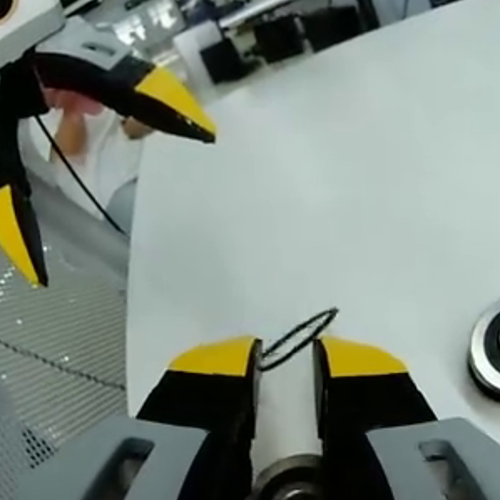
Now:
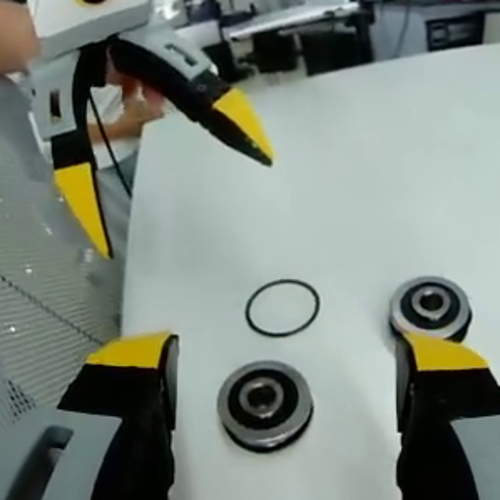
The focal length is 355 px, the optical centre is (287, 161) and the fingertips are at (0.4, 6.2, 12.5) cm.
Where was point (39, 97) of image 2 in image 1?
out of view
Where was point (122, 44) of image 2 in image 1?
[43, 57]
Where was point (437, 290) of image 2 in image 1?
out of view
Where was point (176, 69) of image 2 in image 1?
[94, 64]
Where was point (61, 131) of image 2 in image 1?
out of view
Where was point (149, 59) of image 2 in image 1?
[68, 62]
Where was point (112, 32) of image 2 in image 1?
[28, 46]
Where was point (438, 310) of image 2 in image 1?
out of view
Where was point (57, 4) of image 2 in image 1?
out of view
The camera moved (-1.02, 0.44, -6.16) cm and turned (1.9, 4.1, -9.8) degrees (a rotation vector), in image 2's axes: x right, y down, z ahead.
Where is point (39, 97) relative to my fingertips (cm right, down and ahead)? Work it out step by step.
Same point in image 1: out of view, so can't triangulate
Estimated depth: about 16.6 cm
Right of the camera: about -14.3 cm
Down from the camera: about -3.7 cm
From the fingertips = (right, down, depth) - fingertips = (-14.3, -3.7, 16.6) - (0.4, 6.2, 12.5) = (-14.7, -9.9, 4.1) cm
Between the fingers? no
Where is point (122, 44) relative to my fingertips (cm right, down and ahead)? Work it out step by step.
Same point in image 1: (43, 57)
Lens distortion: too large to triangulate
Estimated depth: about 19.8 cm
Right of the camera: about -10.4 cm
Down from the camera: about -7.4 cm
From the fingertips = (right, down, depth) - fingertips = (-10.4, -7.4, 19.8) - (0.4, 6.2, 12.5) = (-10.8, -13.6, 7.3) cm
Between the fingers? no
